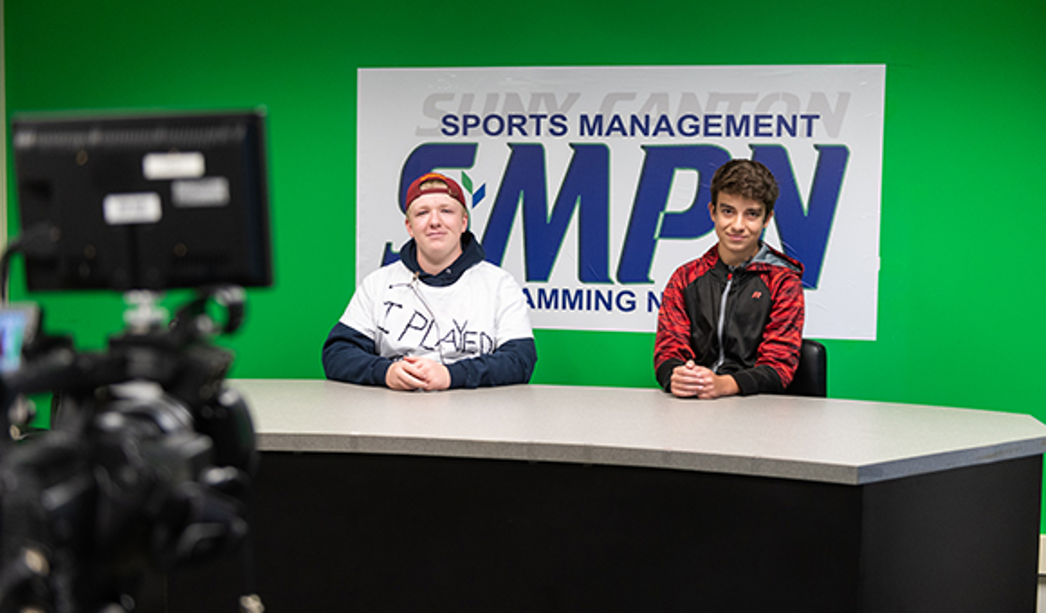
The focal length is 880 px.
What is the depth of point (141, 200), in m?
0.981
